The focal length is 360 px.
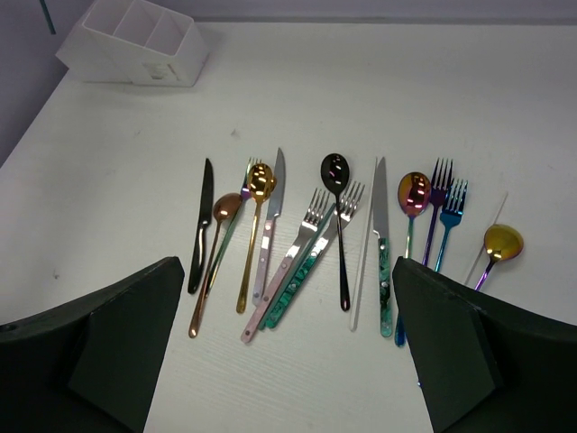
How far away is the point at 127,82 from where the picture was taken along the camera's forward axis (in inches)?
27.65

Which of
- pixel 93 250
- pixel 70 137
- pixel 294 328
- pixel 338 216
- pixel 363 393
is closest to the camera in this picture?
pixel 363 393

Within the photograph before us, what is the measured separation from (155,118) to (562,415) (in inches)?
26.59

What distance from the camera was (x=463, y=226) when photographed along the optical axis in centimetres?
41.9

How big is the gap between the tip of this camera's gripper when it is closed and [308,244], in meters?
0.311

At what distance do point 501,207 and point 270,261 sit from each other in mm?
288

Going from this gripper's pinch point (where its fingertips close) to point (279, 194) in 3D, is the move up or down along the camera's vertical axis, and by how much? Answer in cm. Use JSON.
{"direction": "up", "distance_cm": 5.0}

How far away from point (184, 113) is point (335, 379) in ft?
1.607

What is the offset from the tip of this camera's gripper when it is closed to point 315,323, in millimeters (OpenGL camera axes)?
(36, -106, -267)

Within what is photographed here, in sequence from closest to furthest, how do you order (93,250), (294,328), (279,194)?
(294,328), (279,194), (93,250)

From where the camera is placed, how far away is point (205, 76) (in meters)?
0.653

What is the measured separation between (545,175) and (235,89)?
0.476m

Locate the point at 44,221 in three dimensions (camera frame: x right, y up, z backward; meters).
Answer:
(-0.412, -0.011, -0.601)

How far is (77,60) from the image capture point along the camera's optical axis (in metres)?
0.675

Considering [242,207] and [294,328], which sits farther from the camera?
[242,207]

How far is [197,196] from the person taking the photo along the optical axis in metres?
0.539

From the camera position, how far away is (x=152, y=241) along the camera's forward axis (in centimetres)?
52.6

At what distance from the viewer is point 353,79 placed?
557 mm

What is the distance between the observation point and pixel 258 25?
26.56 inches

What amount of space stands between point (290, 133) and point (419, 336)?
0.459 meters

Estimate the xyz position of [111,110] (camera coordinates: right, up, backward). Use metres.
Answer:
(-0.337, 0.202, -0.682)

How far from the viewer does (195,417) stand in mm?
406

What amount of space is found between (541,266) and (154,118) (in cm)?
61.9

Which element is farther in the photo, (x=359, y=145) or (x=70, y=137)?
(x=70, y=137)

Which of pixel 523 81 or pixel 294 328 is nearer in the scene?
pixel 294 328

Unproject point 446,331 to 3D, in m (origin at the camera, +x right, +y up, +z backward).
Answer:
(0.045, -0.032, -0.097)

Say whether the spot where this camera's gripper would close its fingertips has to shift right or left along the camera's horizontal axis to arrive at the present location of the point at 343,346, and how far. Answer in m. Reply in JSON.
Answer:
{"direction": "right", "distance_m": 0.065}
